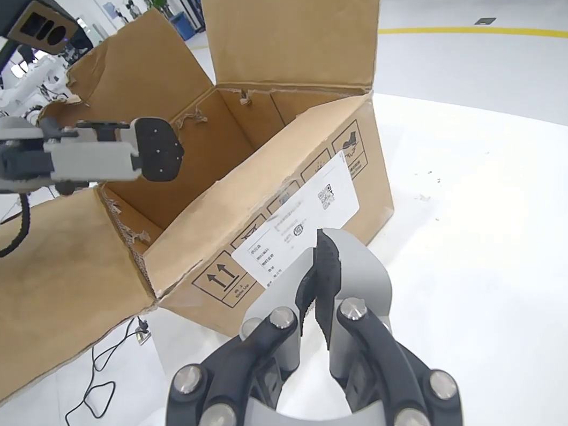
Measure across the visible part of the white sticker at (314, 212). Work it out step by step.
Real size ≈ 12.5 cm
Opposite edges: (250, 273), (351, 179)
Size in the image = sqrt((351 - 250)^2 + (273 - 179)^2) = 138 px
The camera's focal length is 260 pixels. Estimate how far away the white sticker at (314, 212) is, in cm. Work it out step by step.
Depth = focal length * real size / size in the image = 260 * 12.5 / 138 = 23.6 cm
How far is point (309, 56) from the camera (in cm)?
24.4
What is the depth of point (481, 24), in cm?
165.5
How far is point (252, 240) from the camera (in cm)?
19.7
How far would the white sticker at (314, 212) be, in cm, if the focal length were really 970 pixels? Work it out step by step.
Depth = focal length * real size / size in the image = 970 * 12.5 / 138 = 87.9 cm
